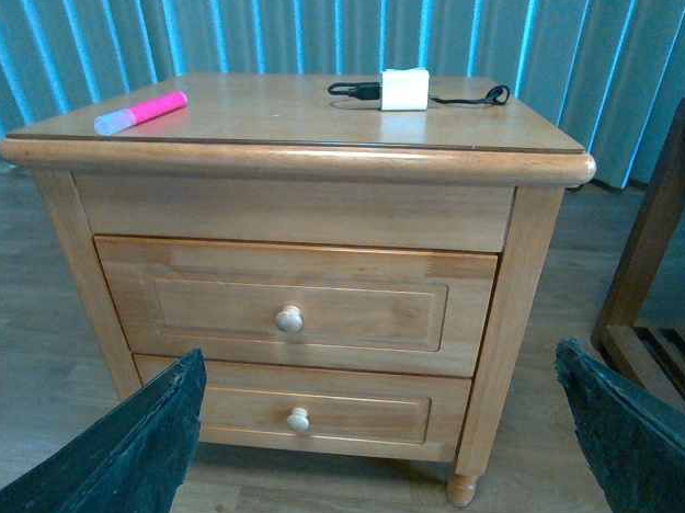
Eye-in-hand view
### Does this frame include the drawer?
yes

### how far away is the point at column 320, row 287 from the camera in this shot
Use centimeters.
41.2

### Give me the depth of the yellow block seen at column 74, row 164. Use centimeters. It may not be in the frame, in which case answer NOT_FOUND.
NOT_FOUND

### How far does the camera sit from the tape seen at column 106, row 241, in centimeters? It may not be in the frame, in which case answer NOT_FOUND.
NOT_FOUND

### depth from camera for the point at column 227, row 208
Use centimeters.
37.5

